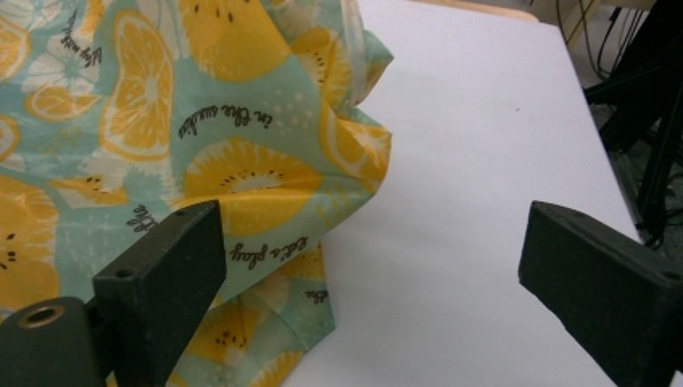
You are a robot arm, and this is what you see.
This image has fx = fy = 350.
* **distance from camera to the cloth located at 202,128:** 9.7 cm
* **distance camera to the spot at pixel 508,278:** 17.5 cm
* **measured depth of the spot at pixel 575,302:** 7.3 cm
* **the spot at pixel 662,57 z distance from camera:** 93.0 cm
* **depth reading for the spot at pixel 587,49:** 139.9 cm
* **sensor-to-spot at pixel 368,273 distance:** 17.2 cm
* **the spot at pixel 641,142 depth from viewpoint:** 118.0 cm
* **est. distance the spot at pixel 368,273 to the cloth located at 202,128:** 10.7 cm
